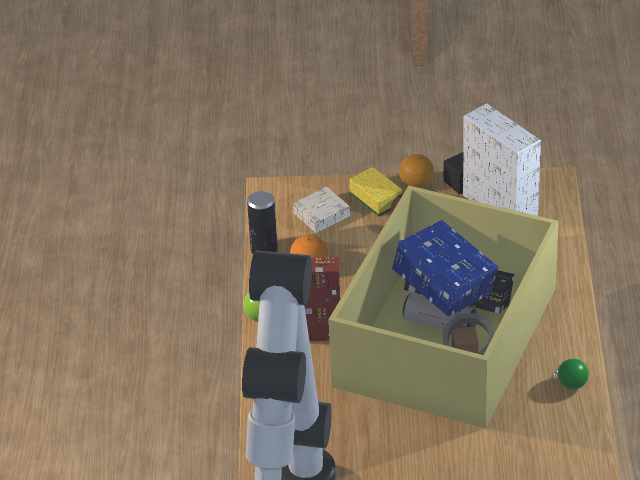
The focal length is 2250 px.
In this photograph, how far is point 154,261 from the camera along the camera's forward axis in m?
5.493

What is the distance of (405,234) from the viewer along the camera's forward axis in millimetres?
4312

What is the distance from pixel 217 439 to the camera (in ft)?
16.503

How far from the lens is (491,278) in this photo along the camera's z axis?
13.691 ft

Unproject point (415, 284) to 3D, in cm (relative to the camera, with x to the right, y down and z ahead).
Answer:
(17.8, 8.3, 418.1)

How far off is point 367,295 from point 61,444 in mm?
1149

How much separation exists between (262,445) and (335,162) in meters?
2.361

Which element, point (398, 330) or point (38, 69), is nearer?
point (398, 330)

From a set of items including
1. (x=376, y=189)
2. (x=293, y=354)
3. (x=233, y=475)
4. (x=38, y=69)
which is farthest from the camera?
(x=38, y=69)

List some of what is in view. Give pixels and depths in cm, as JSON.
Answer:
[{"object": "ball", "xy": [573, 373], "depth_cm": 406.2}, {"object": "box", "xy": [445, 267], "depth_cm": 413.7}]

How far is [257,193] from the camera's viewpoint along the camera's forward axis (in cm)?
434.6

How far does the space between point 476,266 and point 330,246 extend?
0.384 m

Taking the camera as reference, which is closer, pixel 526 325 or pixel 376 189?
pixel 526 325

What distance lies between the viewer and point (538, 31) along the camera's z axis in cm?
615.5

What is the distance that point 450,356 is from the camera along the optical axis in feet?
12.967

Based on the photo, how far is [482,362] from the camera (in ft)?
12.894

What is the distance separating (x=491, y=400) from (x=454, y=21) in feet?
7.730

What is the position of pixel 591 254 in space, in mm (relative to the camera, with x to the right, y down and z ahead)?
(659, 35, 5454)
